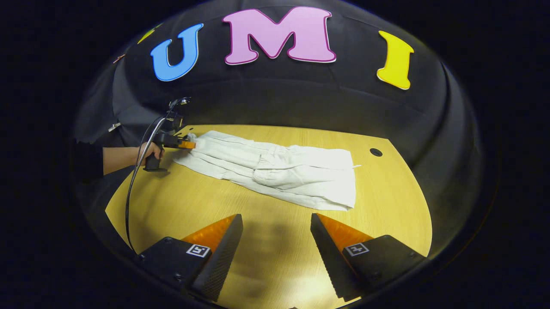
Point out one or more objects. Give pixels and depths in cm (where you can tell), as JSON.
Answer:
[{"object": "cable", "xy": [131, 189]}, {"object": "wooden table", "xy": [266, 262], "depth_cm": 18.5}, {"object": "waist", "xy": [345, 177], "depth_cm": 31.8}]

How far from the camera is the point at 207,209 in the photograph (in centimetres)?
28.3

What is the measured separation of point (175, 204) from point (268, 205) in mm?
259

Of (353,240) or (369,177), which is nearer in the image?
(353,240)

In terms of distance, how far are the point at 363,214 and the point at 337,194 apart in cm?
9.3

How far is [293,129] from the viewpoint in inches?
22.06

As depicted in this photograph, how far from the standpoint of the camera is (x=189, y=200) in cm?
29.9

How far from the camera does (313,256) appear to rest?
0.190 meters

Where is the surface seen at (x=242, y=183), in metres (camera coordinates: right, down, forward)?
(-0.086, 0.074, 0.344)

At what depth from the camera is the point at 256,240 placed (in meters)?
0.225

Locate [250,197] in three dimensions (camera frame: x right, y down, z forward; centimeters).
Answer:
(-6.1, 10.9, 31.6)

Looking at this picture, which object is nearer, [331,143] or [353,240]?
[353,240]

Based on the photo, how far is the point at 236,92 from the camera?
454 millimetres

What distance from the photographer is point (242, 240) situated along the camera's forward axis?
0.225 meters

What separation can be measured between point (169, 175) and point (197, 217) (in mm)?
229

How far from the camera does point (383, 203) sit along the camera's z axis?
262 millimetres

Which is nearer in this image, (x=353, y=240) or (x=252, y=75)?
(x=353, y=240)

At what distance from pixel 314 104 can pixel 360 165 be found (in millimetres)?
292
